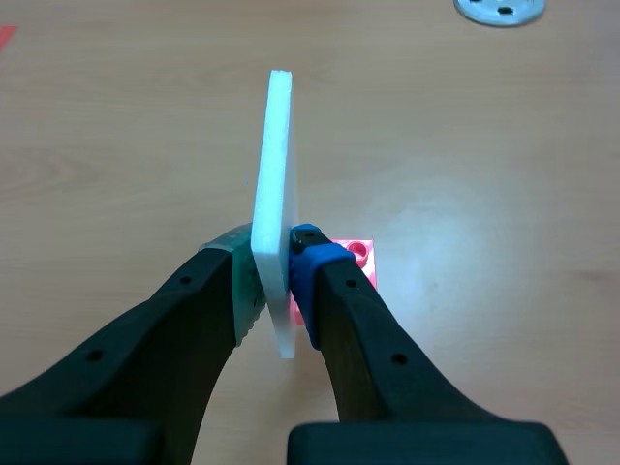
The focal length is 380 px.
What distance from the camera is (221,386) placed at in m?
0.194

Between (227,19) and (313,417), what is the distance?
35.0 centimetres

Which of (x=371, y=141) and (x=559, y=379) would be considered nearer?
(x=559, y=379)

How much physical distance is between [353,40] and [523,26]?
146 millimetres

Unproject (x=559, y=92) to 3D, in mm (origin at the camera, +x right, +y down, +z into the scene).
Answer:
(181, -103, 279)

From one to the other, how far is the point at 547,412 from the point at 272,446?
0.130 meters

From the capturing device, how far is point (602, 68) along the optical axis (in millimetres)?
289

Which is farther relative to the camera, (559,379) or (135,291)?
(135,291)

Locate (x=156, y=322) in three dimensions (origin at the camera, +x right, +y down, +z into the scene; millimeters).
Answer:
(-31, 18, 73)

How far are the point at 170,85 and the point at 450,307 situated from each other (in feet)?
0.909

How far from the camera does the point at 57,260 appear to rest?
236mm

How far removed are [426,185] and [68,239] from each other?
23.5 centimetres

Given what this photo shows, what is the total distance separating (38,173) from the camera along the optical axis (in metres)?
0.275

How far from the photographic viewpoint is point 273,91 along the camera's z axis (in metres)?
0.109

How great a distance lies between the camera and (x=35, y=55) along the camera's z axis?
351 mm

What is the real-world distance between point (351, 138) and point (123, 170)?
16.5 centimetres

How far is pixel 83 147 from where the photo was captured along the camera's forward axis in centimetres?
28.5

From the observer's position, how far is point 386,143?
10.46 inches

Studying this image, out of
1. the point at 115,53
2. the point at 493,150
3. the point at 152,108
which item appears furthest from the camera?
the point at 115,53

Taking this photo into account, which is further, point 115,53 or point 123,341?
point 115,53

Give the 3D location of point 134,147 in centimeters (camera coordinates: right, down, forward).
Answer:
(-13.6, -6.2, 28.1)

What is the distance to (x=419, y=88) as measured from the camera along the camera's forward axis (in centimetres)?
29.1

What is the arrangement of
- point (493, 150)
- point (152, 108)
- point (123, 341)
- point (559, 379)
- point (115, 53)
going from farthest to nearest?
point (115, 53), point (152, 108), point (493, 150), point (559, 379), point (123, 341)
